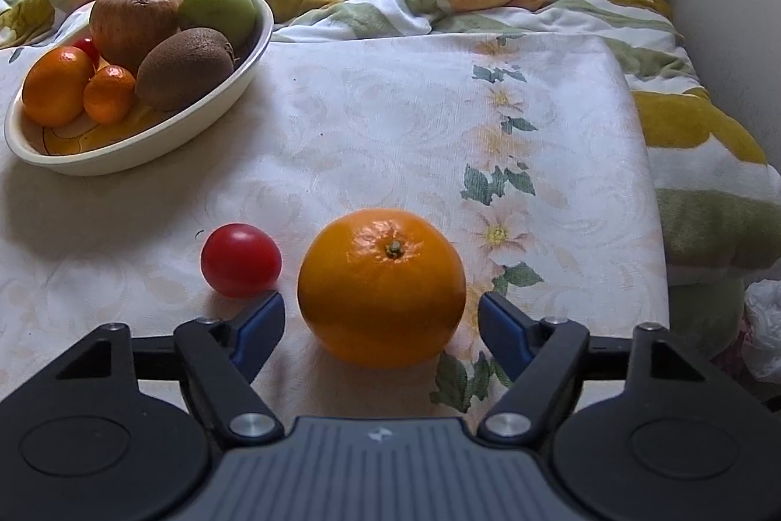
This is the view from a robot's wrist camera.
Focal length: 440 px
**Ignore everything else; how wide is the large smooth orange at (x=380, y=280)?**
4.9 cm

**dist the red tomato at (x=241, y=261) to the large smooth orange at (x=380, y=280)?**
6.9 cm

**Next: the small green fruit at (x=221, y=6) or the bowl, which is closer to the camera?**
The bowl

